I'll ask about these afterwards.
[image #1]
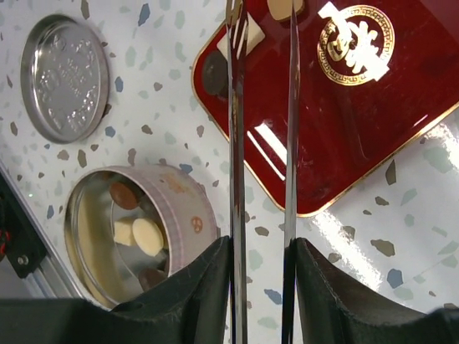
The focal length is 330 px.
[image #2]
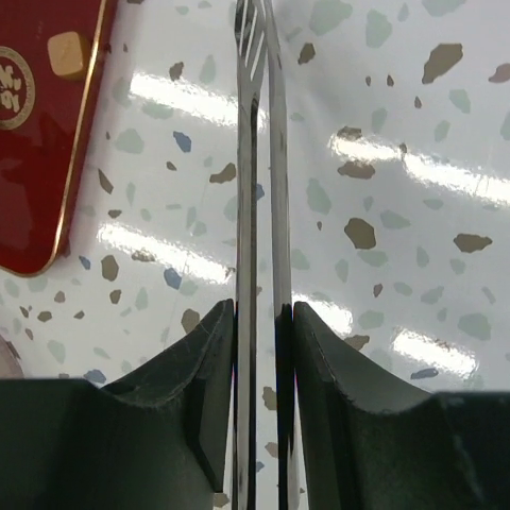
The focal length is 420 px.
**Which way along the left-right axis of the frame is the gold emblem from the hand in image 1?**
right

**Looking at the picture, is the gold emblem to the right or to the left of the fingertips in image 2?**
left

